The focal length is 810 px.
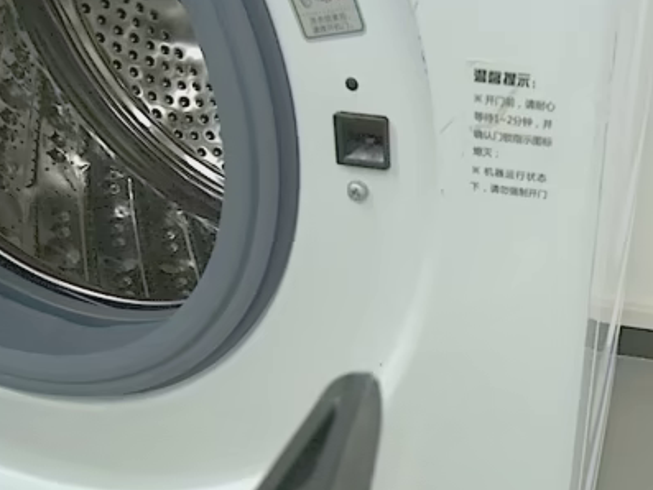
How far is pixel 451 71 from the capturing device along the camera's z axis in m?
0.29

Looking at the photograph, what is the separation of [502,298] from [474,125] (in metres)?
0.07

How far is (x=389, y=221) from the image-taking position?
35.2 centimetres

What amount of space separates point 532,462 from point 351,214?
141mm

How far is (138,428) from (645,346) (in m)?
0.70

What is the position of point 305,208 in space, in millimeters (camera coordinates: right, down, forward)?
(-8, -16, 370)

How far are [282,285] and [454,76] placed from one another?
145mm

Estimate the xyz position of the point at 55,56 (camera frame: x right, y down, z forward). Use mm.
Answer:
(-241, -169, 844)

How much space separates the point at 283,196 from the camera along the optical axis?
0.37 m

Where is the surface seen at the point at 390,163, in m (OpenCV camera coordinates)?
(0.027, -0.033, 0.340)

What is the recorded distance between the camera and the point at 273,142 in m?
0.36

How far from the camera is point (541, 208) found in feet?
0.99

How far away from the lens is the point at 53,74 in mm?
836

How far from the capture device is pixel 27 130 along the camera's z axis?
2.488 ft

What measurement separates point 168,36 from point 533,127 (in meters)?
0.57

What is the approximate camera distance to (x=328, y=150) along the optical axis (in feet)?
1.15

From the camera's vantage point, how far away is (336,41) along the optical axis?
0.33m

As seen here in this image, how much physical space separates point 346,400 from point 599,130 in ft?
0.69
